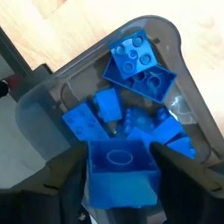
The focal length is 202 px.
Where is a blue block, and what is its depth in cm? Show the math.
Pixel: (119, 171)
Edges: (89, 173), (160, 171)
Apparent size = √((160 − 89)² + (173 − 171)²) = 71 px
Actual size ≈ 2.9 cm
Depth = focal length × actual size / apparent size = 202 × 2.9 / 71 = 8.3 cm
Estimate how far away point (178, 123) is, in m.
0.192
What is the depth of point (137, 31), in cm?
16.2
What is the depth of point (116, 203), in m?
0.085
